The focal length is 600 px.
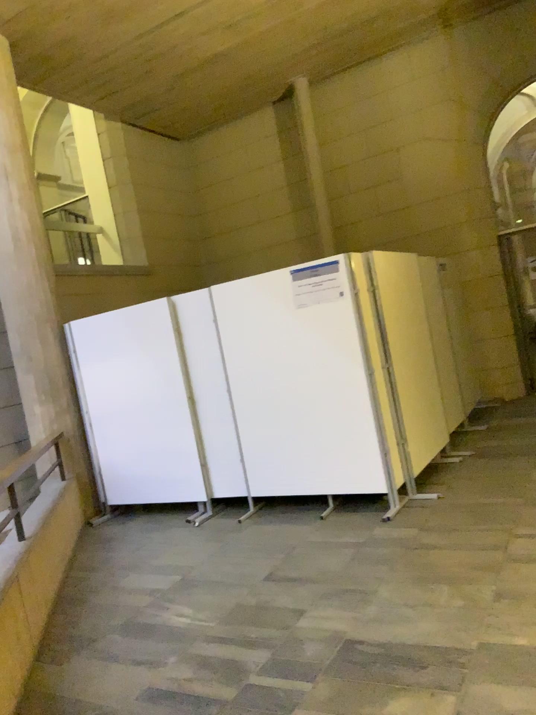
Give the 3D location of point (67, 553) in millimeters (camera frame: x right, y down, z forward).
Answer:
(-1495, 1521, 4465)

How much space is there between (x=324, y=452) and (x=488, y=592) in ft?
6.01

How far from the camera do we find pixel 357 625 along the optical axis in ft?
9.36

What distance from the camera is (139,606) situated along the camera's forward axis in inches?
139

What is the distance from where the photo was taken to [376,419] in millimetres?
4410

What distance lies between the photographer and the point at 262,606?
10.6 feet

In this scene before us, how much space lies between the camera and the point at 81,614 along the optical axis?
3.56 m

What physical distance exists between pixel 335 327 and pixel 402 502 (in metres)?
1.41

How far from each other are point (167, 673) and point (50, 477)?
2.15 metres

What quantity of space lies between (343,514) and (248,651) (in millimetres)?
1814

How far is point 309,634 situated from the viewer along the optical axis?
286cm

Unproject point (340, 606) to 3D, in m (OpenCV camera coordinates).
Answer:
(0.38, 1.32, 3.08)

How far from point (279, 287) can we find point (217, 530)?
1.95 m

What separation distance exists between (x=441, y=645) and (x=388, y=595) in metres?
0.56

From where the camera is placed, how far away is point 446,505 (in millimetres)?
4254

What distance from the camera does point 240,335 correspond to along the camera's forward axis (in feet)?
15.9

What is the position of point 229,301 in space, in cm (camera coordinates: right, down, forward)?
(-31, -39, 486)

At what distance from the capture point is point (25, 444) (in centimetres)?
422
